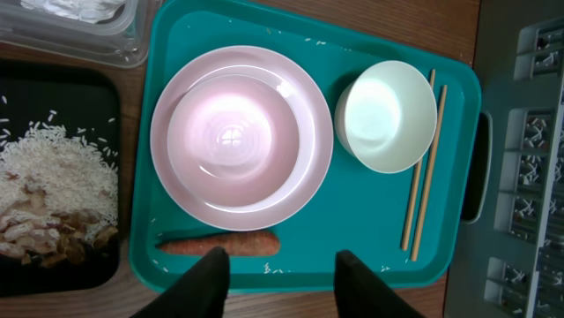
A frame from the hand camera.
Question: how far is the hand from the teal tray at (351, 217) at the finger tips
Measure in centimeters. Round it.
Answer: roughly 28 centimeters

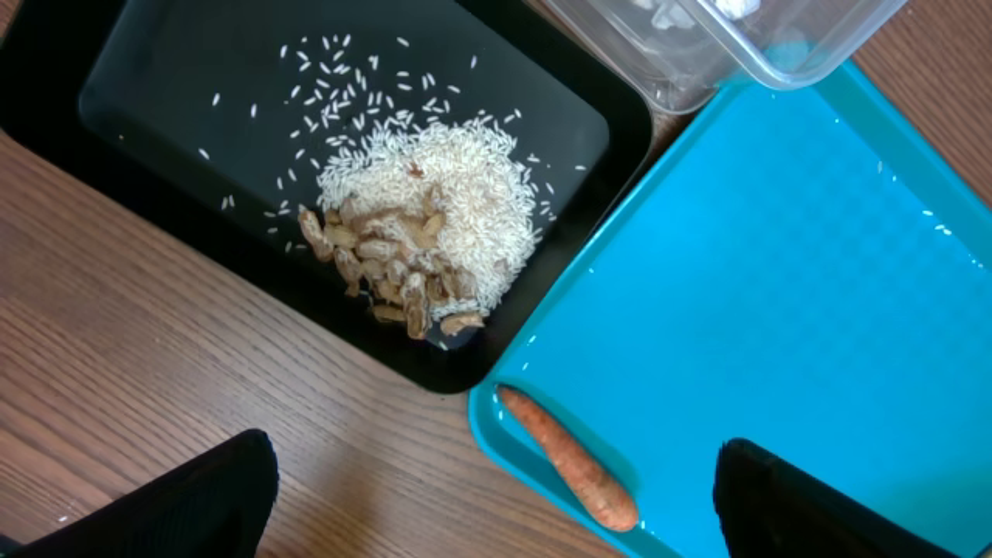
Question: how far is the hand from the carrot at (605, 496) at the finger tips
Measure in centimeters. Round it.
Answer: roughly 24 centimeters

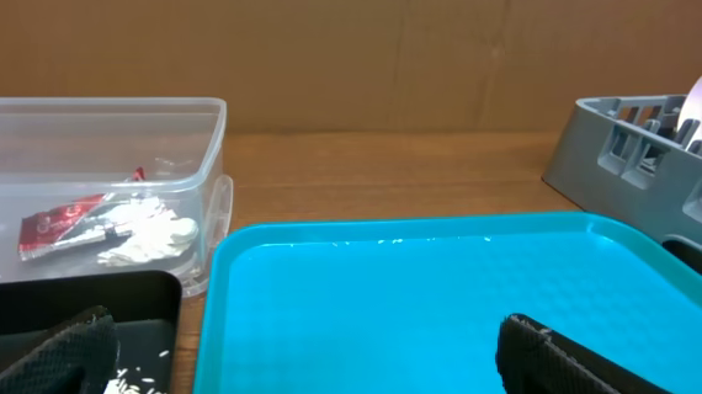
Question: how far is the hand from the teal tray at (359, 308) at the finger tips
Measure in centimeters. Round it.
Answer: roughly 23 centimeters

